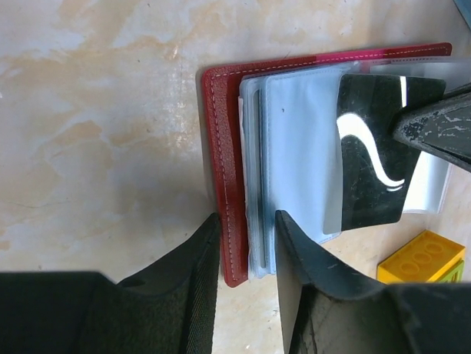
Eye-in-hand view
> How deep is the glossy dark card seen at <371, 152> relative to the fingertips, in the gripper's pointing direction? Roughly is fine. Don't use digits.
four centimetres
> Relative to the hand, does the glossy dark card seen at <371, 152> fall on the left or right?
right
